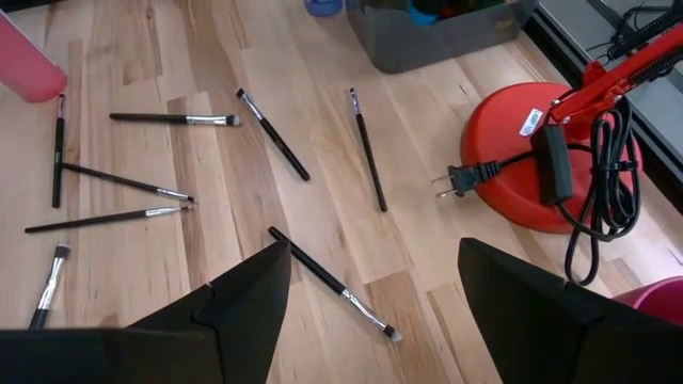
Dragging the mouse pointer from the bottle at [32, 75] to the dark-handled paintbrush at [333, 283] in this image, which way would it move, right or left? Return JSON.
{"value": "right"}
An arrow in the image starts at the dark-handled paintbrush and ends at the bottle at [32, 75]. Ignoring vertical movement, which way does it point, left or right? Return JSON.
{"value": "left"}
With pixel rows counted downward from the top edge, which has the larger row number, the bottle at [32, 75] or the dark-handled paintbrush? Return JSON.
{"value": "the dark-handled paintbrush"}
